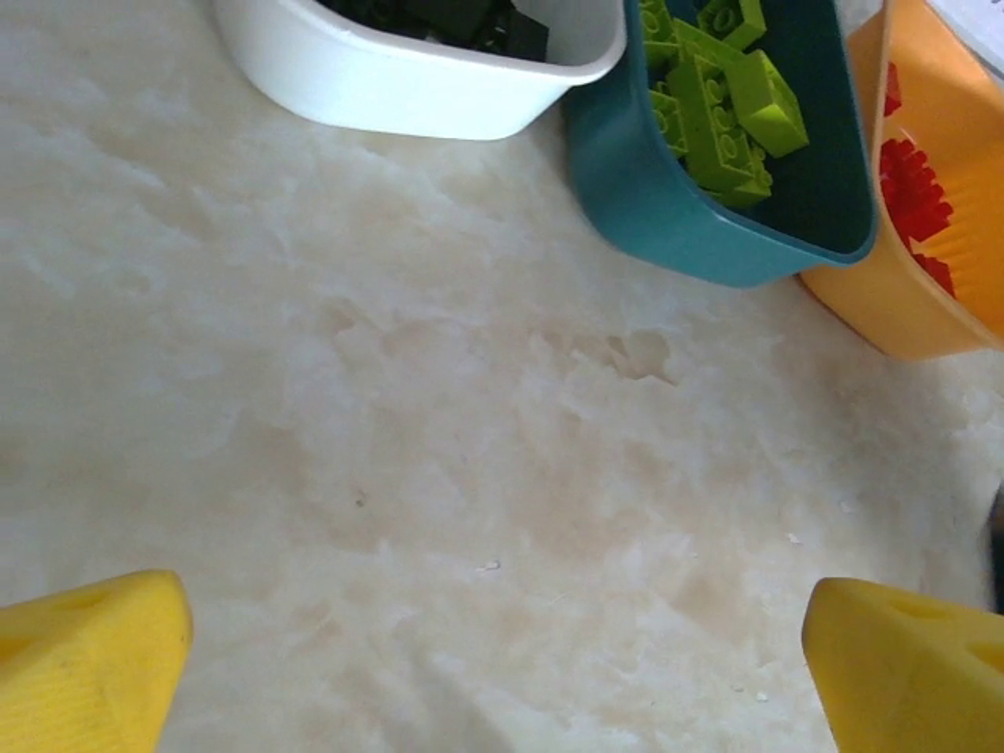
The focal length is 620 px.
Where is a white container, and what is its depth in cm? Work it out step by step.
Position in the image: (408, 94)
Endpoints: (240, 69), (611, 69)
Size in pixels = 611 - 240 = 371 px
Real size ≈ 14.0 cm
Depth = focal length * real size / size in pixels = 620 * 14.0 / 371 = 23.4 cm
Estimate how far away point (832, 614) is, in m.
0.09
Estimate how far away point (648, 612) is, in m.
0.27
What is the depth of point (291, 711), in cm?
19.1
